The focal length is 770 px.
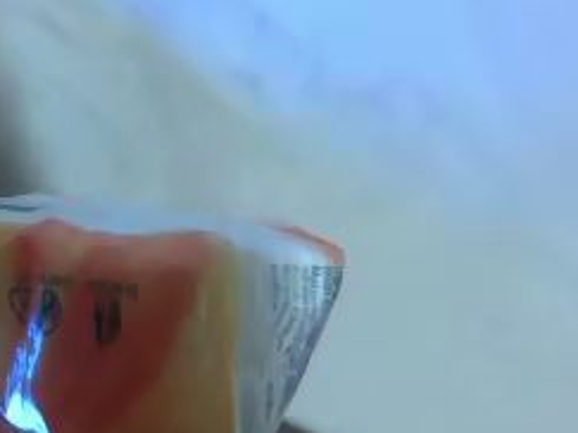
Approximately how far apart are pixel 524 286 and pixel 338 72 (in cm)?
11.5

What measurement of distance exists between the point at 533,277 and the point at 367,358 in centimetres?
7.2

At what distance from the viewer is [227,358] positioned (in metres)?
0.07

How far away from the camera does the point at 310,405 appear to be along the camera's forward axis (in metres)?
0.35

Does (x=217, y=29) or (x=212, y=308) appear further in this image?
(x=217, y=29)

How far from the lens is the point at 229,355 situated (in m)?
0.07

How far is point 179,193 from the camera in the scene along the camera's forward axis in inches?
9.66

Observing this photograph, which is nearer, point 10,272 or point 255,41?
point 10,272

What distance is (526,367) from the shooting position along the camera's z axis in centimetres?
32.4

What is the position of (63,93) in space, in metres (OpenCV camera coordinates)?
(-0.064, -0.035, 0.214)

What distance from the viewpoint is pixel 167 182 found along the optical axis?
0.24 meters

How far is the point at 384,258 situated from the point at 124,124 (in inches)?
3.99

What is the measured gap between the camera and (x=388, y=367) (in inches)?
12.79

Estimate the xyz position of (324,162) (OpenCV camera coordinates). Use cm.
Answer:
(0.9, -1.6, 23.8)

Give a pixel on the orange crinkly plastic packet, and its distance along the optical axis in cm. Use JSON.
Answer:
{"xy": [122, 405], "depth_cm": 6.8}

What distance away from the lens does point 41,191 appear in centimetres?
24.2

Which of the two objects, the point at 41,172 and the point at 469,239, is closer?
the point at 41,172

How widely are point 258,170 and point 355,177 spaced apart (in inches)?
1.16
